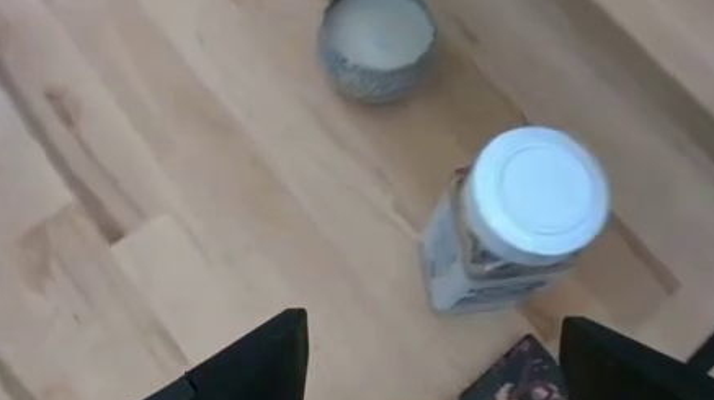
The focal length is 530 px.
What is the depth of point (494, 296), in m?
0.221
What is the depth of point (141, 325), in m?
0.247
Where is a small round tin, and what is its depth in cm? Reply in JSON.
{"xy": [376, 38], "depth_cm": 26.7}
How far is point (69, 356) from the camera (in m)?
0.241
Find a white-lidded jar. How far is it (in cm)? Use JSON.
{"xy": [517, 217], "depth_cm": 16.3}
